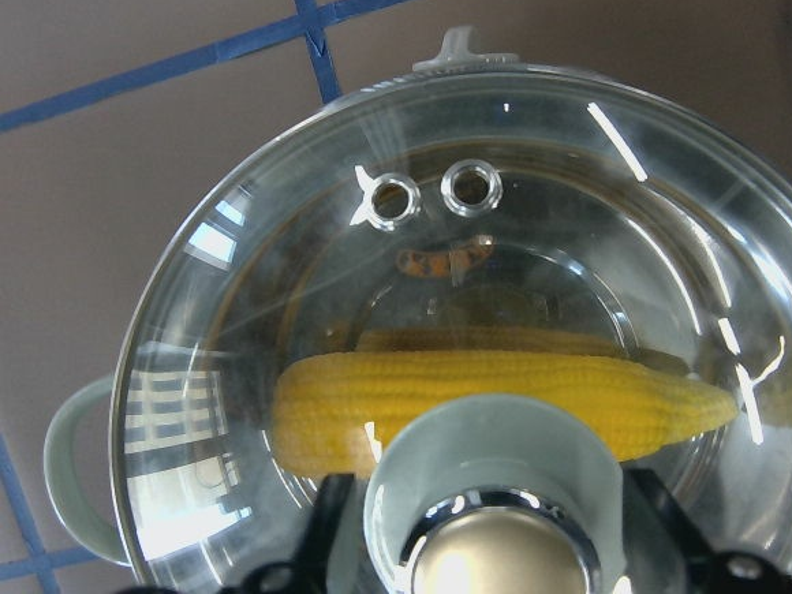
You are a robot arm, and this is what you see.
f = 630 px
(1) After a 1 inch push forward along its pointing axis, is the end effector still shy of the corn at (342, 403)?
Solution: Yep
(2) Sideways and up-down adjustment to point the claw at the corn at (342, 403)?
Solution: Left: 2 inches, up: 0 inches
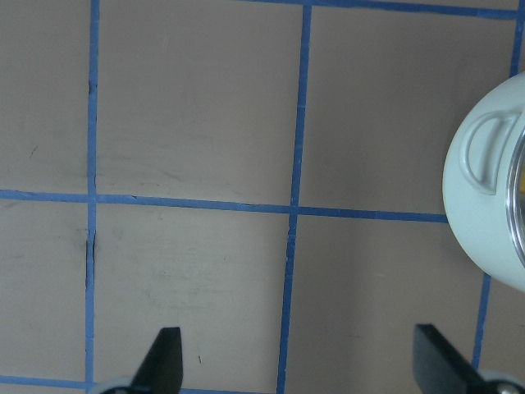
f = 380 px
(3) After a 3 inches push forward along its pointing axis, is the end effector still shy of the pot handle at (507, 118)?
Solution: Yep
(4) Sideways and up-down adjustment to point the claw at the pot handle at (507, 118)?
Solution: Right: 8 inches, up: 4 inches
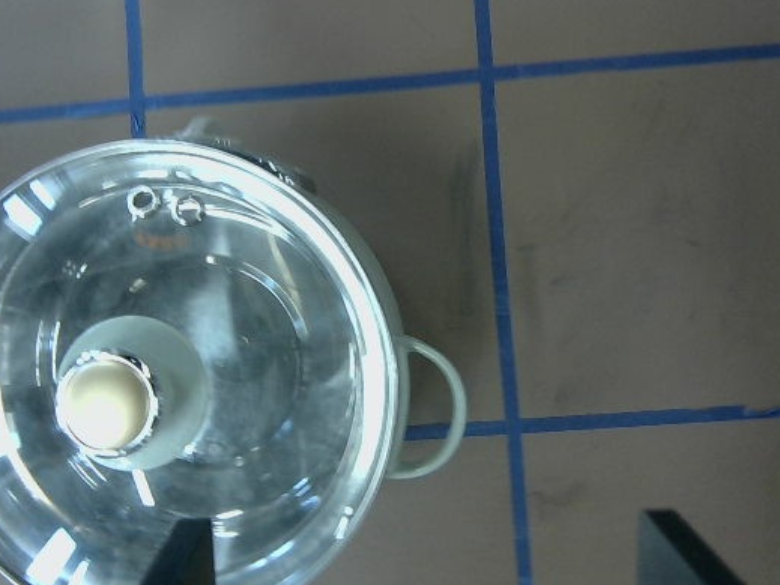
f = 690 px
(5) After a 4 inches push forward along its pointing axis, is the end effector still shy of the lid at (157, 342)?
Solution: Yep
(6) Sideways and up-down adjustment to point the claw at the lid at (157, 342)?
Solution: Left: 4 inches, up: 1 inch
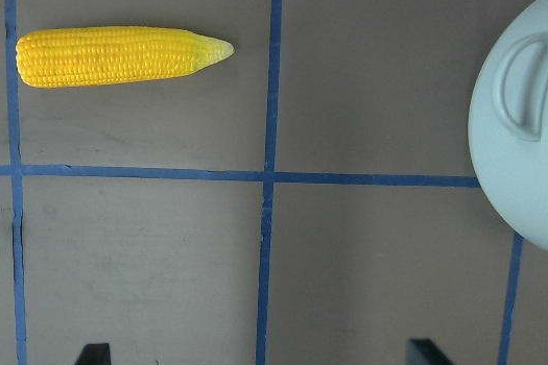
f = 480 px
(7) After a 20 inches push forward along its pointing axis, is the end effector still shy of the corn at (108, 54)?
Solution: Nope
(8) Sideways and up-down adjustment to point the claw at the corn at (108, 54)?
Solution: Left: 4 inches, up: 5 inches
